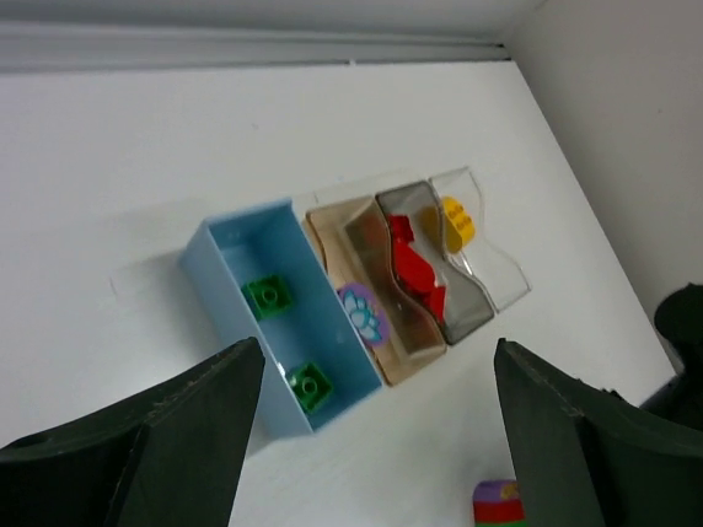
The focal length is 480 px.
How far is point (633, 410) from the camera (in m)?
0.09
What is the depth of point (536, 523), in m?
0.11
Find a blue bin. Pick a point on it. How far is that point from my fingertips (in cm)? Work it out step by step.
Where the fingertips would meet: at (376, 350), depth ≈ 14.9 cm
Blue bin: at (241, 247), depth ≈ 41.5 cm
Ahead = object depth − fingertip depth = 41.5 − 14.9 = 26.6 cm
Right of the fingertips ≈ -12.8 cm
Down from the fingertips ≈ -5.6 cm
Straight-line distance = √(ahead² + right² + down²) = √(26.6² + (-12.8)² + (-5.6)²) = 30.0 cm
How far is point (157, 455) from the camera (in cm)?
8.6
